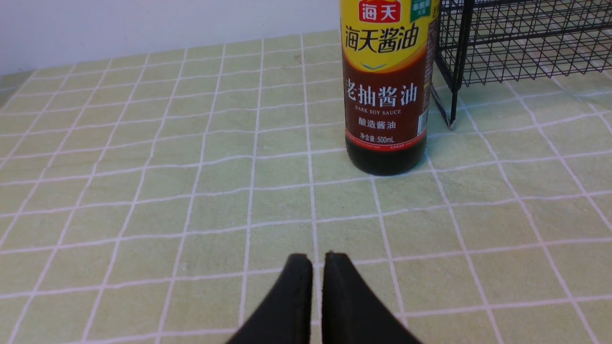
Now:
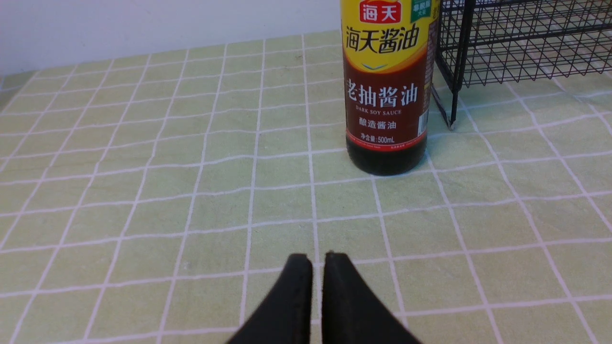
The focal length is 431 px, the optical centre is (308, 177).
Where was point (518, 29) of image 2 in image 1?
[517, 29]
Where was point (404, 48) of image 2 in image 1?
[404, 47]
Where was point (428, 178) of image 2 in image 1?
[427, 178]
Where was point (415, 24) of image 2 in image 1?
[414, 23]
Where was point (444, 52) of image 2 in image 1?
[444, 52]
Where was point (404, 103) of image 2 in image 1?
[404, 103]
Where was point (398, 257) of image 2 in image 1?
[397, 258]
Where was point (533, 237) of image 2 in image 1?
[533, 237]
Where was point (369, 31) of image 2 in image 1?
[368, 31]
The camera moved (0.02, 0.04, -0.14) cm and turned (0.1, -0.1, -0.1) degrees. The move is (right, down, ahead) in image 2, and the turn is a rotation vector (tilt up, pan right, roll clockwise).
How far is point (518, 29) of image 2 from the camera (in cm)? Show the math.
Same point in image 1: (517, 29)
Lens distortion: small
Corrected for the turn = (517, 29) rotated by (-0.1, 0.1, 0.1) degrees = (518, 30)
Parallax in y = 30 − 29 = 1 px, too small to triangulate
Depth by eye ≈ 49.5 cm
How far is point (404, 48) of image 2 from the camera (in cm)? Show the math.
Same point in image 1: (404, 47)
Lens distortion: small
Corrected for the turn = (404, 47) rotated by (-0.1, 0.1, 0.1) degrees = (405, 48)
Parallax in x = 405 − 404 = 1 px, too small to triangulate
Depth by eye ≈ 26.3 cm
